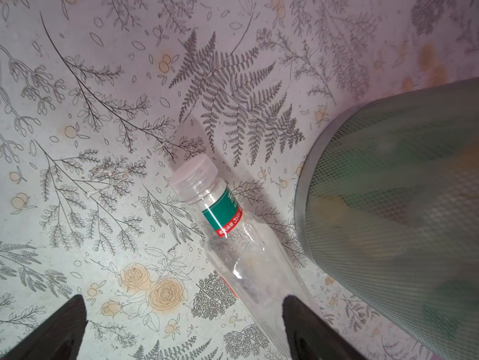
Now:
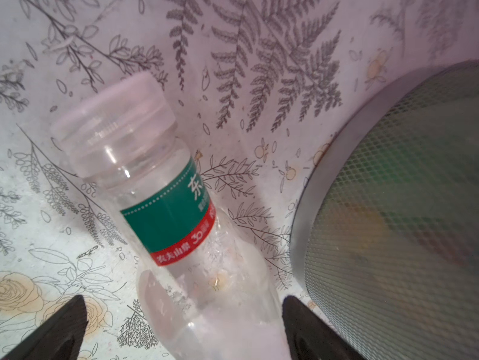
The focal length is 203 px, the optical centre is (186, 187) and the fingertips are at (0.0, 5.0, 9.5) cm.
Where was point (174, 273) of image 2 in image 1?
[227, 239]
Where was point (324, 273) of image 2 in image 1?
[320, 243]
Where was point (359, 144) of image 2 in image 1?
[319, 159]
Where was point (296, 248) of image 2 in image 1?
[300, 233]
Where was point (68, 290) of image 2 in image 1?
[163, 273]
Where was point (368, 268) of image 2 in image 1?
[343, 232]
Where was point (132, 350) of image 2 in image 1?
[201, 320]
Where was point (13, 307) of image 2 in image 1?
[135, 286]
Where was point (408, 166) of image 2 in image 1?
[349, 167]
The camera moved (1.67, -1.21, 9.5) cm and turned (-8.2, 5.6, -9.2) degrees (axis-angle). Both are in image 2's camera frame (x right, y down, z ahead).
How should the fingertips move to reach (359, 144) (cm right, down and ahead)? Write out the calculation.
Same point in image 1: (319, 159)
Lens distortion: small
With the camera's turn undone = (319, 159) rotated by (8.2, -5.6, 9.2) degrees = (300, 151)
Shift in x = 300 - 359 = -59 px
Pixels from centre = 300 - 186 = 114 px
Depth = (focal length * move right - pixels from centre * move ahead) / shift = (203 * 1.67 - 114 * 9.5) / (-59) = (339.01 - 1083) / (-59) = -743.99 / (-59) = 12.6 cm
Right of the camera ~ 10.8 cm
Down from the camera ~ -2.5 cm
From the fingertips = (right, down, depth) - fingertips = (10.8, -2.5, 12.6) - (0.0, 5.0, 9.5) = (10.8, -7.5, 3.1) cm
Would the fingertips close on that exact spot? no
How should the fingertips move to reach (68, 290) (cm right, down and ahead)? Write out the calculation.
Same point in image 1: (163, 273)
Lens distortion: small
With the camera's turn undone = (163, 273) rotated by (8.2, -5.6, 9.2) degrees = (133, 236)
Shift in x = 133 - 68 = 65 px
Pixels from centre = 133 - 186 = -53 px
Depth = (focal length * move right - pixels from centre * move ahead) / shift = (203 * 1.67 - (-53) * 9.5) / 65 = (339.01 - (-503.5)) / 65 = 842.51 / 65 = 13.0 cm
Right of the camera ~ -7.6 cm
Down from the camera ~ 6.1 cm
From the fingertips = (right, down, depth) - fingertips = (-7.6, 6.1, 13.0) - (0.0, 5.0, 9.5) = (-7.6, 1.1, 3.5) cm
Would the fingertips close on that exact spot? no
